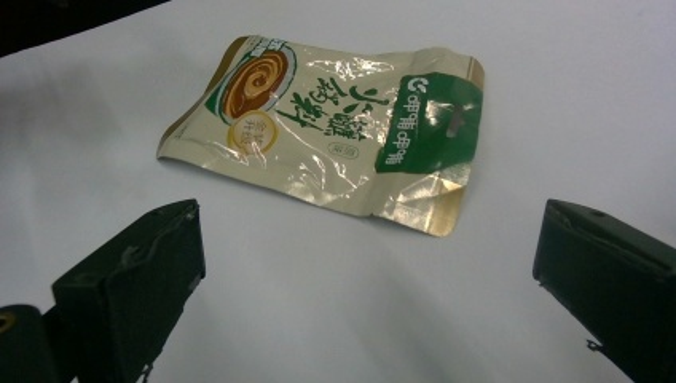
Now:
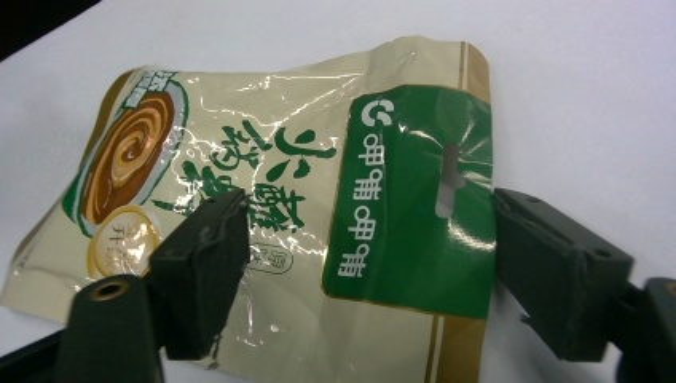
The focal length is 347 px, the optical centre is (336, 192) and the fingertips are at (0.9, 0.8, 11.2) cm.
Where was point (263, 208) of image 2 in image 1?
[341, 126]
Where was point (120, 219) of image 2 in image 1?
[251, 117]
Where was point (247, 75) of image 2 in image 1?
[334, 52]
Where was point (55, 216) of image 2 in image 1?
[199, 111]
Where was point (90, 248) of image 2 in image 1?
[229, 131]
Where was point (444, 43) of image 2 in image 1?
[460, 55]
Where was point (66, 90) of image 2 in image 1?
[186, 42]
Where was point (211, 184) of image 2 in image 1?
[309, 108]
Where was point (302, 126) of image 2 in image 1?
[368, 86]
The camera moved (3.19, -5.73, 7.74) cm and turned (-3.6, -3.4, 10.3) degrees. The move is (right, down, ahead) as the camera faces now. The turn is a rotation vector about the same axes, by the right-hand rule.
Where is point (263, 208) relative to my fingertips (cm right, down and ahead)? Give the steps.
Match in image 1: (341, 126)
Lens distortion: small
Without the rotation = (341, 126) rotated by (3.6, 3.4, -10.3) degrees = (348, 101)
Disparity in y = 101 - 208 = -107 px
Pixels from centre = 101 - 192 = -91 px
Depth = (focal length * move down - pixels from centre * move ahead) / disparity = (347 * (-5.73) - (-91) * 7.74) / (-107) = (-1988.31 - (-704.34)) / (-107) = -1283.97 / (-107) = 12.0 cm
Right of the camera = (x - centre x) * depth / focal length = (263 - 336) * 12.0 / 347 = -2.5 cm
Down from the camera = (y - centre y) * depth / focal length = (208 - 192) * 12.0 / 347 = 0.6 cm
Offset = (right, down, depth) - fingertips = (-2.5, 0.6, 12.0) - (0.9, 0.8, 11.2) = (-3.4, -0.2, 0.8) cm
Would the fingertips close on that exact spot? maybe
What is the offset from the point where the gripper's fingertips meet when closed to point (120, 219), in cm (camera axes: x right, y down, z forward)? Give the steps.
Match in image 1: (251, 117)
Lens distortion: small
Without the rotation = (251, 117) rotated by (3.6, 3.4, -10.3) degrees = (257, 110)
Disparity in x = 257 - 120 = 137 px
Pixels from centre = 257 - 336 = -79 px
Depth = (focal length * move right - pixels from centre * move ahead) / disparity = (347 * 3.19 - (-79) * 7.74) / 137 = (1106.93 - (-611.46)) / 137 = 1718.39 / 137 = 12.5 cm
Right of the camera = (x - centre x) * depth / focal length = (120 - 336) * 12.5 / 347 = -7.8 cm
Down from the camera = (y - centre y) * depth / focal length = (219 - 192) * 12.5 / 347 = 1.0 cm
Offset = (right, down, depth) - fingertips = (-7.8, 1.0, 12.5) - (0.9, 0.8, 11.2) = (-8.7, 0.2, 1.3) cm
Would the fingertips close on that exact spot? no
